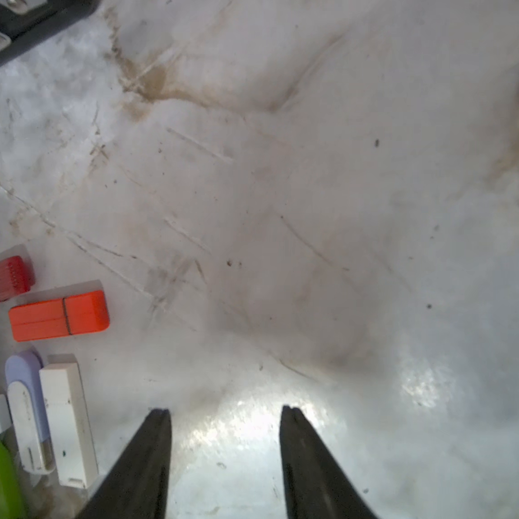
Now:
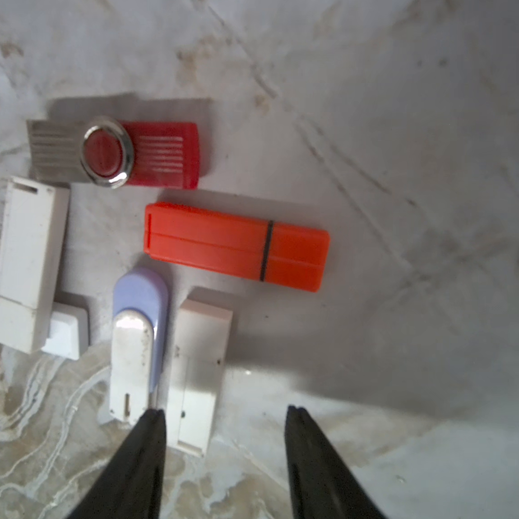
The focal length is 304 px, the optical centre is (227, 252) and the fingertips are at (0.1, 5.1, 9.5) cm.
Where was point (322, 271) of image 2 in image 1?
[107, 315]
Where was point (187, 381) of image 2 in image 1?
[58, 424]
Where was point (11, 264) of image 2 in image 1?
out of view
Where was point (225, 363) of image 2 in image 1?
[76, 402]
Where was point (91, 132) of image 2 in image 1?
out of view
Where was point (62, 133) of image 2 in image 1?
out of view
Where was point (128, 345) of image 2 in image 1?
[18, 407]
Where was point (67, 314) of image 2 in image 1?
out of view
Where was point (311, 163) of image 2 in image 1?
[82, 254]
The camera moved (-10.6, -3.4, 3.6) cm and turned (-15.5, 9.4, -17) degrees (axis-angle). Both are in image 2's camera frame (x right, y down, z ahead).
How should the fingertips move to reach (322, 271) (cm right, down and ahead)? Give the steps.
Match in image 1: (107, 315)
Lens distortion: small
Corrected for the turn = (107, 315) rotated by (15.5, -9.4, 17) degrees = (44, 186)
Shift in x = 44 − 322 = -278 px
Pixels from centre = 44 − 227 = -183 px
Depth = (focal length × move right − pixels from centre × move ahead) / shift = (304 × (-10.6) − (-183) × 3.6) / (-278) = (-3222.4 − (-658.8)) / (-278) = -2563.6 / (-278) = 9.2 cm
Right of the camera = (x − centre x) × depth / focal length = (322 − 227) × 9.2 / 304 = 2.9 cm
Down from the camera = (y − centre y) × depth / focal length = (271 − 252) × 9.2 / 304 = 0.6 cm
From the fingertips = (right, down, depth) − fingertips = (2.9, 0.6, 9.2) − (0.1, 5.1, 9.5) = (2.8, -4.5, -0.3) cm
Between the fingers? no
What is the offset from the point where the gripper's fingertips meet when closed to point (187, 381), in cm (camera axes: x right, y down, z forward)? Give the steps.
Match in image 1: (58, 424)
Lens distortion: small
Corrected for the turn = (58, 424) rotated by (15.5, -9.4, 17) degrees = (-28, 279)
Shift in x = -28 − 187 = -215 px
Pixels from centre = -28 − 227 = -255 px
Depth = (focal length × move right − pixels from centre × move ahead) / shift = (304 × (-10.6) − (-255) × 3.6) / (-215) = (-3222.4 − (-918)) / (-215) = -2304.4 / (-215) = 10.7 cm
Right of the camera ≈ -1.4 cm
Down from the camera ≈ 4.2 cm
From the fingertips = (right, down, depth) − fingertips = (-1.4, 4.2, 10.7) − (0.1, 5.1, 9.5) = (-1.5, -0.9, 1.2) cm
Between the fingers? maybe
